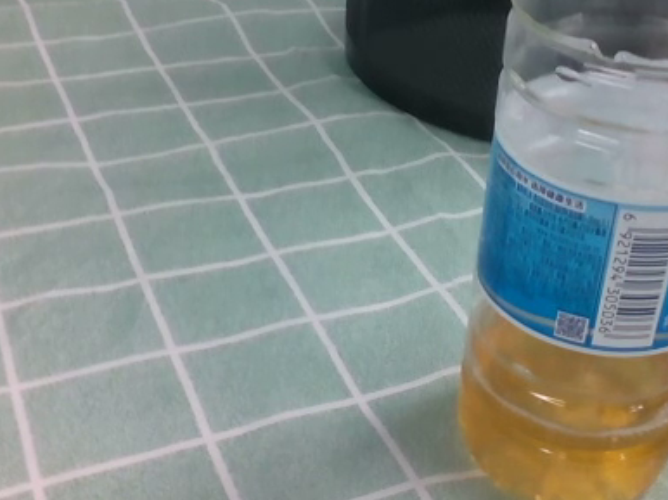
**Question:** Which one's nearer, the spot at 552,381 or the spot at 224,279?
Options: the spot at 224,279 | the spot at 552,381
**Answer:** the spot at 552,381

**Question:** depth check: the spot at 506,476 beyond the spot at 357,70?
Options: No | Yes
**Answer:** No

**Question:** I want to know how far the spot at 416,32 is from the camera.
Options: 1.150 metres | 0.762 metres | 0.335 metres | 0.505 metres
**Answer:** 0.505 metres

